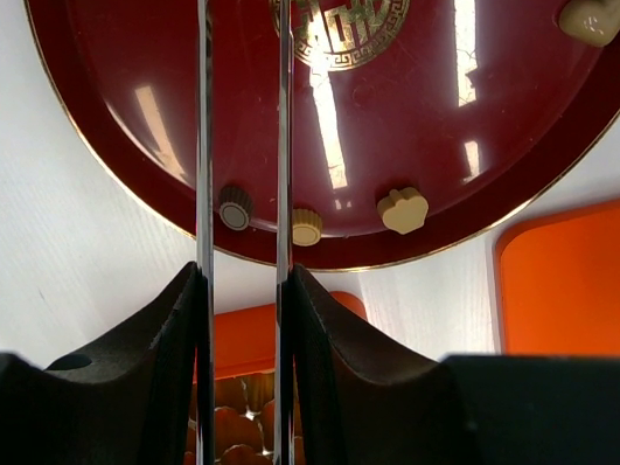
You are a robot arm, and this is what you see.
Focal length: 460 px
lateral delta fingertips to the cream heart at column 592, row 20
right: 16.7 centimeters
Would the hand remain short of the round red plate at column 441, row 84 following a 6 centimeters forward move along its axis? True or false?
true
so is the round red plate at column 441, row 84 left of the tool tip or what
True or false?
false
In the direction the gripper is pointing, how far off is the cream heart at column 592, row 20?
about 13.0 centimeters
